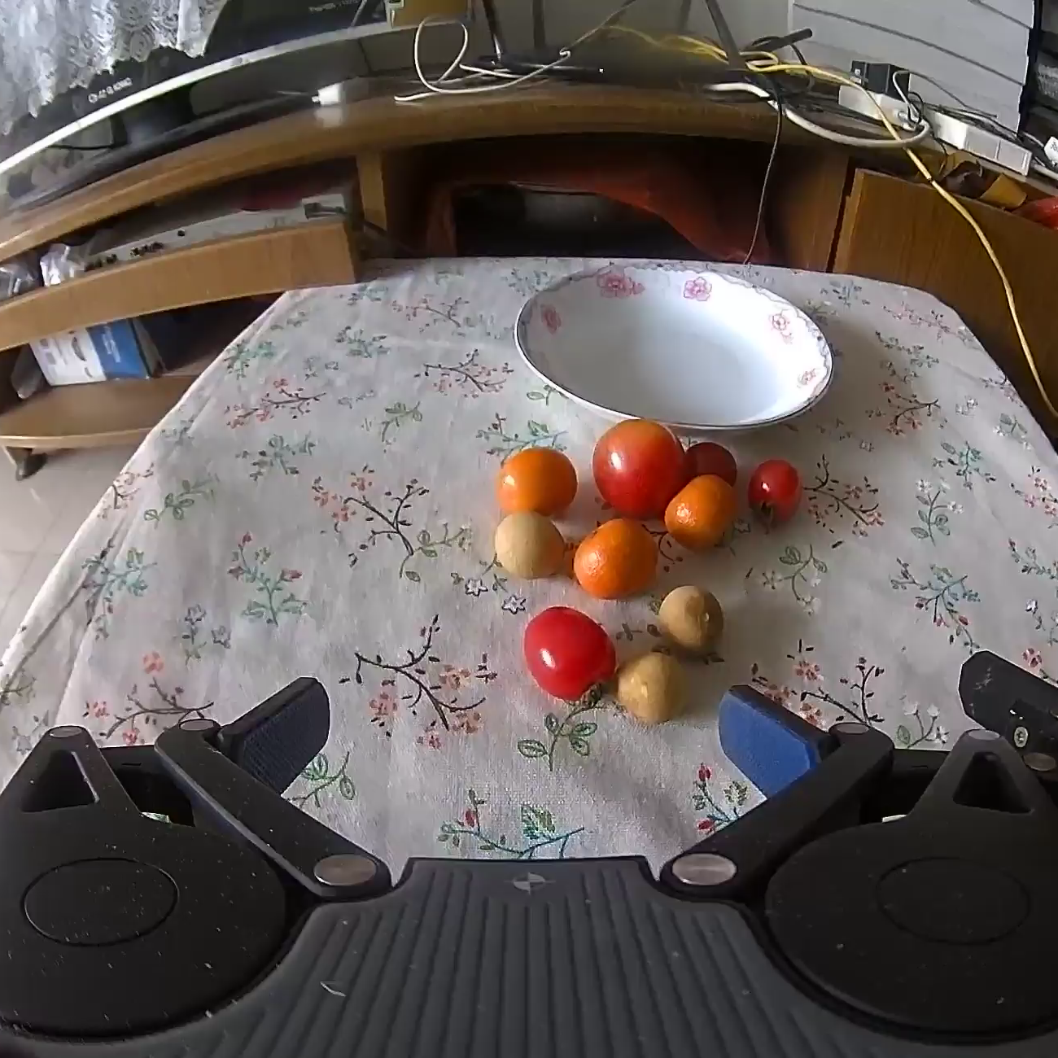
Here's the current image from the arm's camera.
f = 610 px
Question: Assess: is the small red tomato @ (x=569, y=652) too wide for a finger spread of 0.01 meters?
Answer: Yes

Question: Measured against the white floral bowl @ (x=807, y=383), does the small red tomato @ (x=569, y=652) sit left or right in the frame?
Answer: Left

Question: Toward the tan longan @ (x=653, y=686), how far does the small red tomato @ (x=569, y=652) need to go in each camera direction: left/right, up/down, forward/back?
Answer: 0.028 meters to the right; 0.011 meters down; 0.007 meters back

